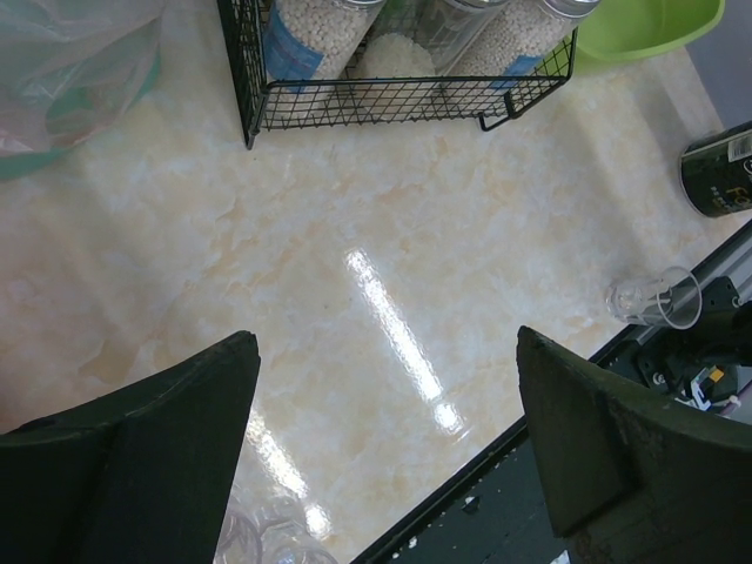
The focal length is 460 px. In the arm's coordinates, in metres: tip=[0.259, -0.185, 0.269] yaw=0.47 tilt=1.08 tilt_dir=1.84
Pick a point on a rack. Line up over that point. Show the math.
Rack: pixel (277, 105)
Going straight down, the gripper lands at: (281, 355)
Offset right in the image ≈ -0.019 m
Offset up in the image ≈ 0.182 m
Image right, in the arm's axes = (cos(yaw), sin(yaw)) = (cos(0.47), sin(0.47)) = (0.892, 0.453)
Image up, in the arm's axes = (-sin(yaw), cos(yaw)) = (-0.453, 0.892)
Move = offset right × image right + offset up × image up = -0.019 × (0.892, 0.453) + 0.182 × (-0.453, 0.892) = (-0.099, 0.154) m
Target = tip + move = (0.259, -0.185) + (-0.099, 0.154) = (0.160, -0.031) m
Distance to move = √((-0.099)² + 0.154²) = 0.183 m
Lined up before moving (within 0.02 m)? 0.183 ≥ 0.02, so no
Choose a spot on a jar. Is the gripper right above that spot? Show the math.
Jar: pixel (311, 38)
Going straight down, the gripper lands at: (281, 355)
Offset right in the image ≈ -0.008 m, ignoring height (the point only appears right of the landing spot because of the viewpoint)
Offset up in the image ≈ 0.188 m
Image right, in the arm's axes = (cos(yaw), sin(yaw)) = (cos(0.47), sin(0.47)) = (0.892, 0.453)
Image up, in the arm's axes = (-sin(yaw), cos(yaw)) = (-0.453, 0.892)
Move = offset right × image right + offset up × image up = -0.008 × (0.892, 0.453) + 0.188 × (-0.453, 0.892) = (-0.092, 0.164) m
Target = tip + move = (0.259, -0.185) + (-0.092, 0.164) = (0.167, -0.021) m
Distance to move = √((-0.092)² + 0.164²) = 0.188 m
Lined up (within 0.02 m)? 0.188 ≥ 0.02, so no
